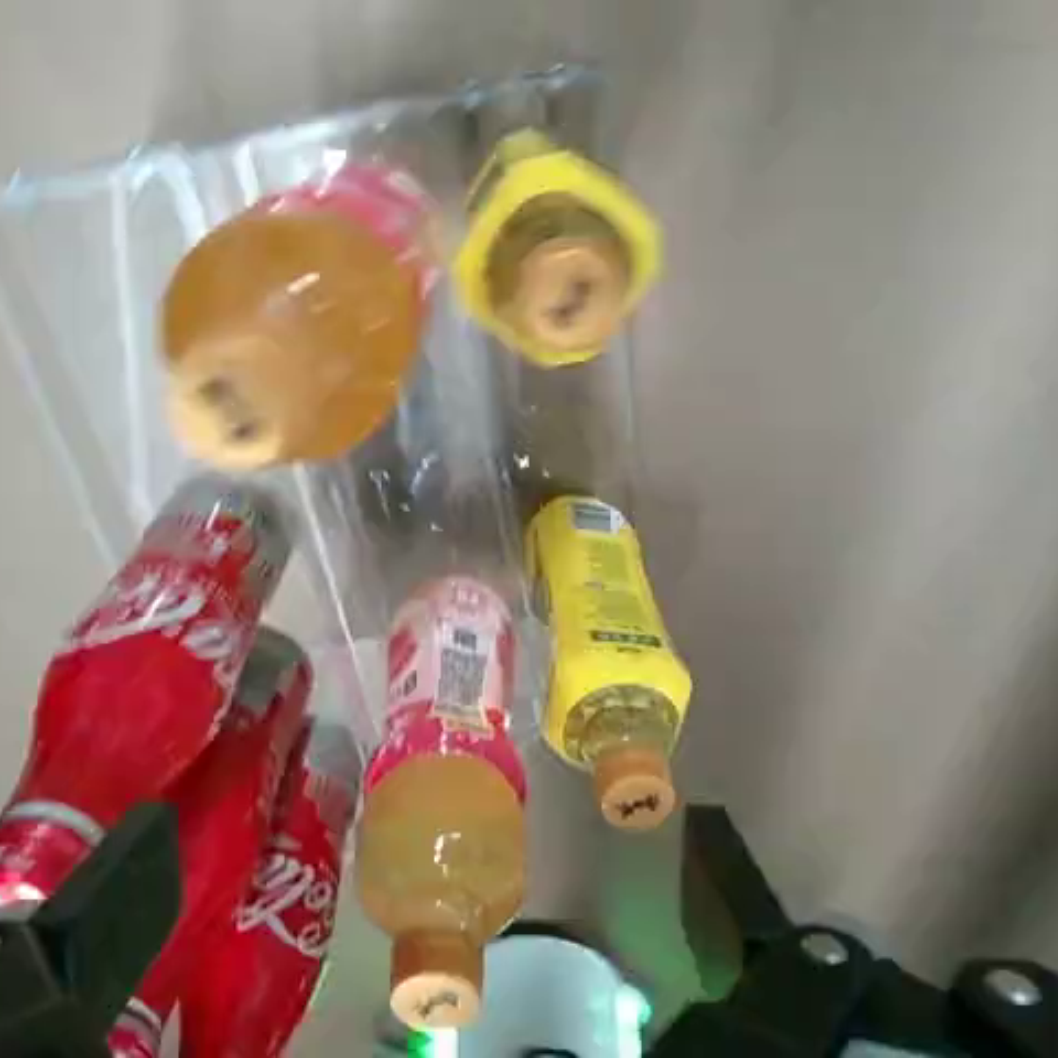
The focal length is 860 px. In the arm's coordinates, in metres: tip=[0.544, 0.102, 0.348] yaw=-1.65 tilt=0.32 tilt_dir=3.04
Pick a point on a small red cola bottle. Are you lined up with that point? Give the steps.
Small red cola bottle: at (137, 684)
Going straight down, the gripper lands at: (480, 358)
Gap right in the picture ≈ -0.091 m
Gap up in the picture ≈ -0.027 m
Picture right, in the arm's axes = (cos(yaw), sin(yaw)) = (cos(-1.65), sin(-1.65)) = (-0.079, -0.997)
Picture up, in the arm's axes = (-sin(yaw), cos(yaw)) = (0.997, -0.079)
Move = gap right × picture right + gap up × picture up = -0.091 × (-0.079, -0.997) + (-0.027) × (0.997, -0.079) = (-0.020, 0.093) m
New position = tip + move = (0.544, 0.102) + (-0.020, 0.093) = (0.524, 0.195) m
Length of the move = √((-0.020)² + 0.093²) = 0.095 m
Lined up (within 0.02 m)? 0.095 ≥ 0.02, so no
